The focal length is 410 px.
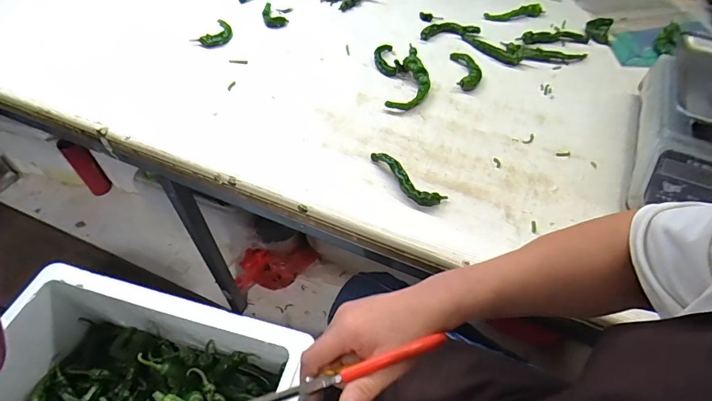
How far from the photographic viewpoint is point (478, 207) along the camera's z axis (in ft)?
2.020

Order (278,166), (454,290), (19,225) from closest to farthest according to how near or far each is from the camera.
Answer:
1. (454,290)
2. (278,166)
3. (19,225)

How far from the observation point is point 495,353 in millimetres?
525

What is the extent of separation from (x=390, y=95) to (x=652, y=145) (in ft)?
1.392

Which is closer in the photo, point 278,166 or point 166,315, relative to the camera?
point 166,315

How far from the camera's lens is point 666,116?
1.952ft

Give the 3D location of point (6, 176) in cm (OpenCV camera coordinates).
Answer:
(-122.3, -8.4, 144.2)

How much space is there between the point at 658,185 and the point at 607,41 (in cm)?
51.0

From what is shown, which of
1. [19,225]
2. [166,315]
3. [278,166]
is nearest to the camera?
[166,315]

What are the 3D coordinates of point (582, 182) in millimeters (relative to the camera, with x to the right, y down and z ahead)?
(359, -29, 655)

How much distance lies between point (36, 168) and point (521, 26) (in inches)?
62.70

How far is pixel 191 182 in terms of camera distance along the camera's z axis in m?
0.677

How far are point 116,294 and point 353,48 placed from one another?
0.635 metres

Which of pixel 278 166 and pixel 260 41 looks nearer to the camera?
pixel 278 166

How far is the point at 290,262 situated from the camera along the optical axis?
1147 mm

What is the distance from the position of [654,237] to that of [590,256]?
0.171ft

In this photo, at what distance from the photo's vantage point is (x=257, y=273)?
44.90 inches

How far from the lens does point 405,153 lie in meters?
0.687

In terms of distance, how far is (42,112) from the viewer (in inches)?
28.31

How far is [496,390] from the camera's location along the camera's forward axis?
0.474 m

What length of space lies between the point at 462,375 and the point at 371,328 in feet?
0.715

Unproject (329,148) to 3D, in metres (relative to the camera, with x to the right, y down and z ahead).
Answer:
(-0.045, -0.086, 0.690)
